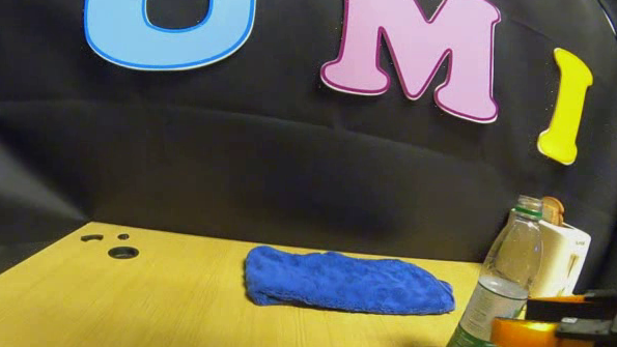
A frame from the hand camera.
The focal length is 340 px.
Question: Tell me how far into the scene the wooden table at x=30, y=341 sits, measured from the camera. Answer in mm.
Answer: Maybe 200 millimeters.

Question: How long would a straight line from the surface at x=329, y=305 to the wooden table at x=30, y=341 be? Answer in mm.
Answer: Around 379 millimeters, point to point.

Question: How far into the scene is the surface at x=139, y=256, counting from the camera? Answer in mm.
Answer: Depth: 482 millimeters.

Question: What's the camera's distance to the surface at x=363, y=73? Answer in mm.
Answer: It's 538 millimeters away.

Question: What's the z-distance of the surface at x=329, y=305 from the camera? Answer in mm.
Answer: Looks like 422 millimeters.

